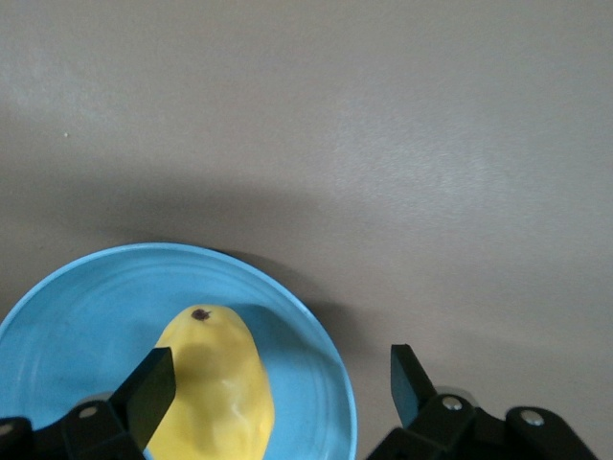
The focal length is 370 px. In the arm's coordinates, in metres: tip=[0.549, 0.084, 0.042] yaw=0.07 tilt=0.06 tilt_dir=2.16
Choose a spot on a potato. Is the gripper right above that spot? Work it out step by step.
Potato: pixel (218, 383)
Where the gripper would land: (289, 340)
Error right in the image ≈ -0.025 m
Error up in the image ≈ -0.001 m
Image right, in the arm's axes = (cos(yaw), sin(yaw)) = (cos(0.07), sin(0.07)) = (0.998, 0.070)
Image up, in the arm's axes = (-sin(yaw), cos(yaw)) = (-0.070, 0.998)
Move = error right × image right + error up × image up = -0.025 × (0.998, 0.070) + (-0.001) × (-0.070, 0.998) = (-0.025, -0.003) m
Goal = tip + move = (0.549, 0.084) + (-0.025, -0.003) = (0.524, 0.081) m
Distance to move = √((-0.025)² + (-0.003)²) = 0.025 m
Lined up (within 0.02 m)? 0.025 ≥ 0.02, so no
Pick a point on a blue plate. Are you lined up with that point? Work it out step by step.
Blue plate: pixel (86, 298)
Where the gripper would land: (289, 340)
Error right in the image ≈ -0.107 m
Error up in the image ≈ 0.024 m
Image right, in the arm's axes = (cos(yaw), sin(yaw)) = (cos(0.07), sin(0.07)) = (0.998, 0.070)
Image up, in the arm's axes = (-sin(yaw), cos(yaw)) = (-0.070, 0.998)
Move = error right × image right + error up × image up = -0.107 × (0.998, 0.070) + 0.024 × (-0.070, 0.998) = (-0.108, 0.016) m
Goal = tip + move = (0.549, 0.084) + (-0.108, 0.016) = (0.441, 0.100) m
Distance to move = √((-0.108)² + 0.016²) = 0.109 m
Lined up (within 0.02 m)? 0.109 ≥ 0.02, so no
